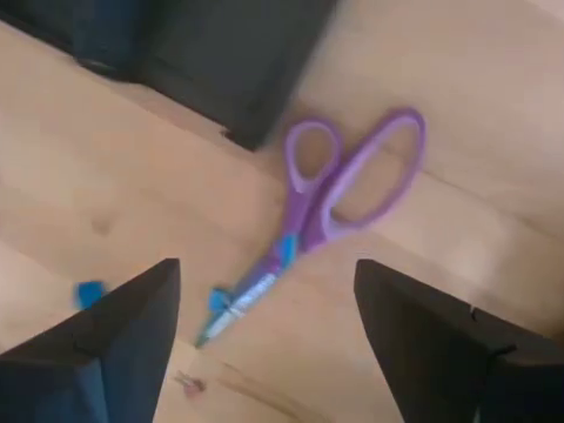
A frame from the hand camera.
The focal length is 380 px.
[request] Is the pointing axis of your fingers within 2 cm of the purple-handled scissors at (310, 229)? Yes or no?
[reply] No.
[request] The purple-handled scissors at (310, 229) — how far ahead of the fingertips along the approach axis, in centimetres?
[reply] Approximately 11.5 cm.
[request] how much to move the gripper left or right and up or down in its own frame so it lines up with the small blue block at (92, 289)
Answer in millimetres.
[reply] Left 117 mm / down 92 mm.
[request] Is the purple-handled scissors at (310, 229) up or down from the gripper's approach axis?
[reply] Down.
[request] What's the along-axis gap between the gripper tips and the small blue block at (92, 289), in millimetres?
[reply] Approximately 139 mm.
